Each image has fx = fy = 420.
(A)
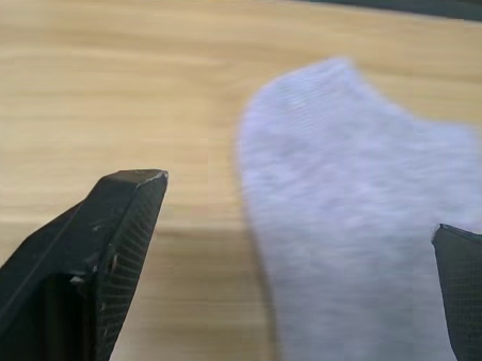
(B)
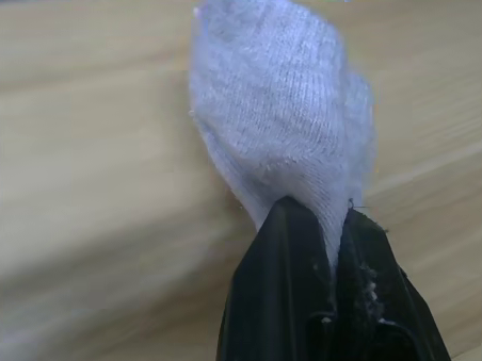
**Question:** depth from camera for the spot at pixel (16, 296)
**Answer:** It's 11.1 cm away.

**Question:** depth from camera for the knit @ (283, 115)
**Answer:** About 8.5 cm.

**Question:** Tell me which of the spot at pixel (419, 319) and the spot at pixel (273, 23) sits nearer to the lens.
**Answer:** The spot at pixel (419, 319).

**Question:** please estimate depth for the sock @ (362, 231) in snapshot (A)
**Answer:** It's roughly 14.0 cm from the lens.

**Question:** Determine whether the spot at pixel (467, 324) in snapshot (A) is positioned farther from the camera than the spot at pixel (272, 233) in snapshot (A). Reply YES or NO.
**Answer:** NO.

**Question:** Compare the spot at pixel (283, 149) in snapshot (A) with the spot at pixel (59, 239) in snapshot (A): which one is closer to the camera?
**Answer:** The spot at pixel (59, 239) in snapshot (A) is nearer.

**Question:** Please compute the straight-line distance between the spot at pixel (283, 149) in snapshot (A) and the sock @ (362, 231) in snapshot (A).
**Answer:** 4.2 cm

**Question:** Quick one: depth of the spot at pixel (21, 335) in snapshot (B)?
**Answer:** I'd estimate 10.6 cm.

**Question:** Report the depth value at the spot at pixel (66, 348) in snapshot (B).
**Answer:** 10.6 cm, roughly.

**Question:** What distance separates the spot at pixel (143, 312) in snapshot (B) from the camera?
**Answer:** About 11.1 cm.

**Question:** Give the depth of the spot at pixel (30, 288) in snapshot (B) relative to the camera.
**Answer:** 11.3 cm, roughly.

